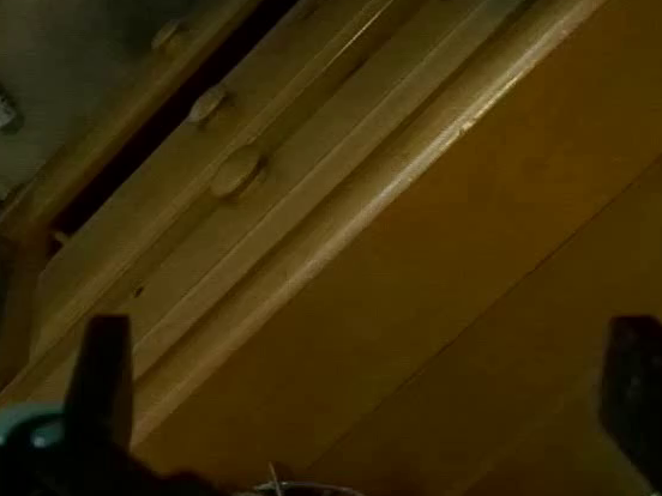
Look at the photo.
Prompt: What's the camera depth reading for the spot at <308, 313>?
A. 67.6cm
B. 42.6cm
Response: B. 42.6cm

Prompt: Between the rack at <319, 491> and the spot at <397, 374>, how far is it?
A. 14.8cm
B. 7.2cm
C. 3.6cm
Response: B. 7.2cm

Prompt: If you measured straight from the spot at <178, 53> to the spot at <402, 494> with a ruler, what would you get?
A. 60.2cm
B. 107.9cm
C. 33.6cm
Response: A. 60.2cm

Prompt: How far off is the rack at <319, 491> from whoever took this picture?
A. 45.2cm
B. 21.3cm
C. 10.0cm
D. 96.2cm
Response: A. 45.2cm

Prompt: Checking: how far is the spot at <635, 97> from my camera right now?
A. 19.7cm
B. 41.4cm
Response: B. 41.4cm

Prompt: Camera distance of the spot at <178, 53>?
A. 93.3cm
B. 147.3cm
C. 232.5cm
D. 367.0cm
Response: A. 93.3cm

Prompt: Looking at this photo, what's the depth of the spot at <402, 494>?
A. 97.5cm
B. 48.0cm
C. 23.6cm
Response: B. 48.0cm

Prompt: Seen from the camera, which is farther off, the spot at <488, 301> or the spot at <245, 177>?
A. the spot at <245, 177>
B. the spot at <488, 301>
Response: A. the spot at <245, 177>

